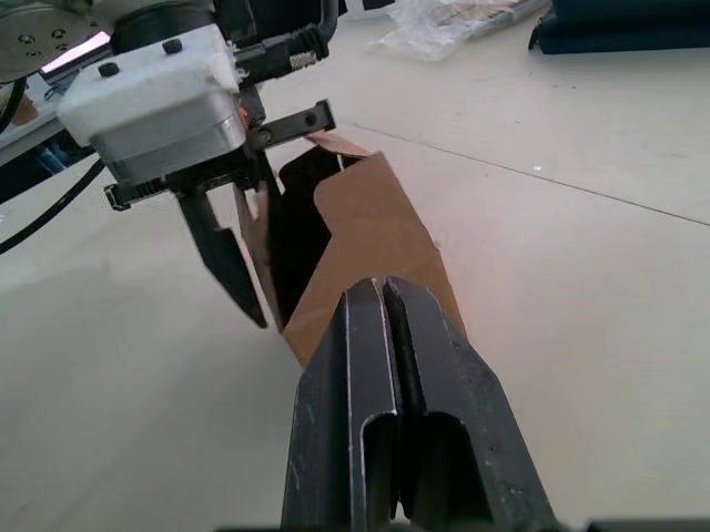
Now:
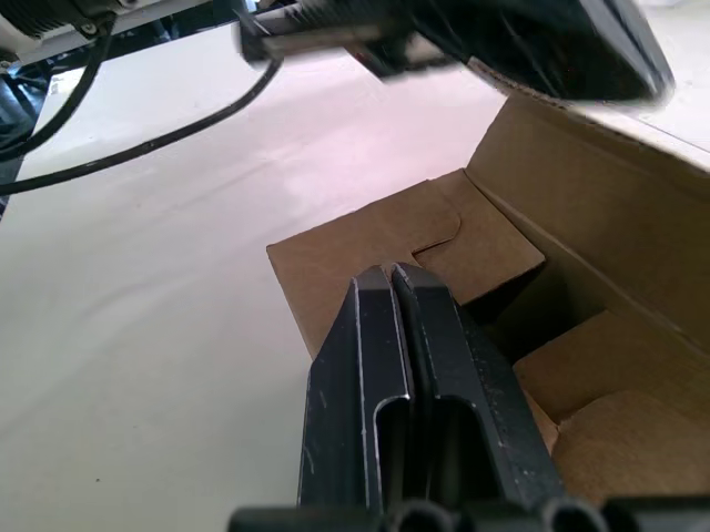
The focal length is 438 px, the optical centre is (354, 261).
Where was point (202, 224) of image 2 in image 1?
[154, 304]
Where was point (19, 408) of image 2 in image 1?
[62, 464]
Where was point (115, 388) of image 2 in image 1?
[130, 425]
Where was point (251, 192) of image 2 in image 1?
[184, 271]
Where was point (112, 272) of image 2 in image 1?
[97, 357]
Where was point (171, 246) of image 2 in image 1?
[136, 326]
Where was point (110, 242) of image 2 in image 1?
[86, 339]
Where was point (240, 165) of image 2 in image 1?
[169, 255]
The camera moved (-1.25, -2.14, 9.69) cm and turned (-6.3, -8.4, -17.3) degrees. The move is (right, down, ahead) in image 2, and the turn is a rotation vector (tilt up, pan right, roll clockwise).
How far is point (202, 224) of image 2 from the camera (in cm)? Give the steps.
In image 1: (154, 304)
Lens distortion: small
With the camera's turn undone = (154, 304) rotated by (6.3, 8.4, 17.3) degrees = (230, 206)
Shift in x = 230 - 202 = 28 px
Pixels from centre = 230 - 354 = -124 px
Depth = (focal length * move right - pixels from centre * move ahead) / shift = (438 * (-1.25) - (-124) * 9.69) / 28 = (-547.5 - (-1201.56)) / 28 = 654.06 / 28 = 23.4 cm
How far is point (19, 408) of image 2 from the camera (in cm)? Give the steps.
In image 1: (62, 464)
Lens distortion: small
With the camera's turn undone = (62, 464) rotated by (6.3, 8.4, 17.3) degrees = (120, 320)
Shift in x = 120 - 19 = 101 px
Pixels from centre = 120 - 354 = -234 px
Depth = (focal length * move right - pixels from centre * move ahead) / shift = (438 * (-1.25) - (-234) * 9.69) / 101 = (-547.5 - (-2267.46)) / 101 = 1719.96 / 101 = 17.0 cm
